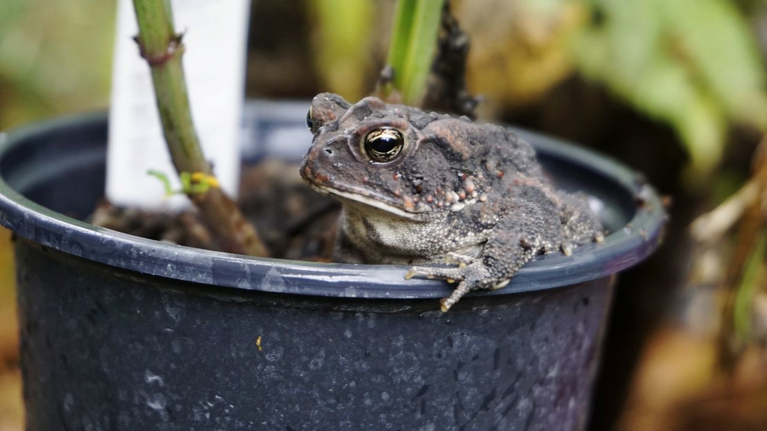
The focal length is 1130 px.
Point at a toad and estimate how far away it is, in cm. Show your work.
Pixel: (438, 194)
Opposite edges: (309, 148), (599, 240)
Size in pixels = √((599 - 309)² + (240 - 148)²) = 304 px
Physical size ≈ 6.0 cm
Distance from the camera = focal length × physical size / size in pixels = 1130 × 6.0 / 304 = 22.3 cm
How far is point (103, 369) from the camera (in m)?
0.218
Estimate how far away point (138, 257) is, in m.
0.204
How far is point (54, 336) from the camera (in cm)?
22.7
